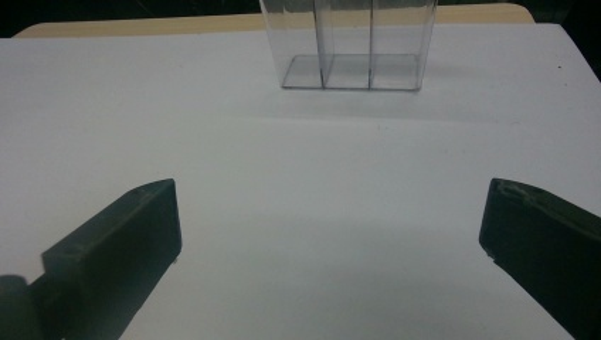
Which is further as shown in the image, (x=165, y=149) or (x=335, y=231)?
(x=165, y=149)

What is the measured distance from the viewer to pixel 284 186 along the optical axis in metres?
0.22

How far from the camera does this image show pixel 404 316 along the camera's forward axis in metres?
0.15

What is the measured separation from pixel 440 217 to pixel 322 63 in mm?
155

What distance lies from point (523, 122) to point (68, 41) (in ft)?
1.87

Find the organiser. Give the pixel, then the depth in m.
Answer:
(347,43), 0.240 m

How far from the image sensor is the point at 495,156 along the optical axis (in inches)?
8.20

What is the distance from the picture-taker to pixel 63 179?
0.845 feet

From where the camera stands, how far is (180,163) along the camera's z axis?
24.9 centimetres

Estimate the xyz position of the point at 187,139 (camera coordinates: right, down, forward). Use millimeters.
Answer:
(-96, -27, 266)

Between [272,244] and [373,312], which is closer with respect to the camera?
[373,312]

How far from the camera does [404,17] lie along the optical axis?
21.4 cm

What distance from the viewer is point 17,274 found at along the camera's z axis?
0.659 ft

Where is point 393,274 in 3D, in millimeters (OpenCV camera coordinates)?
(52, 57, 169)

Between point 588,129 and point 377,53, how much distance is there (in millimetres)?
156

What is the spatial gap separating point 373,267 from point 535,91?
0.649ft

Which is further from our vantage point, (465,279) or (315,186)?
(315,186)

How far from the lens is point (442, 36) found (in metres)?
0.31
